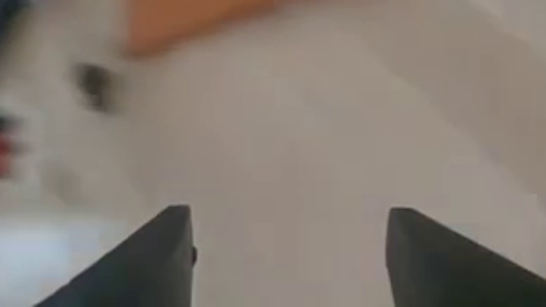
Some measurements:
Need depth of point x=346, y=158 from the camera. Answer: 12.7 inches
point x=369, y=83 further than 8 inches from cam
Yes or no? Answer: yes
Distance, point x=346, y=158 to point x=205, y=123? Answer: 4.5 inches
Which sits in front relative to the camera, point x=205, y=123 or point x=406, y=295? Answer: point x=406, y=295
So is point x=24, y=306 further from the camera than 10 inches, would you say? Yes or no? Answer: yes
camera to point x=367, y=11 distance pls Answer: 12.8 inches
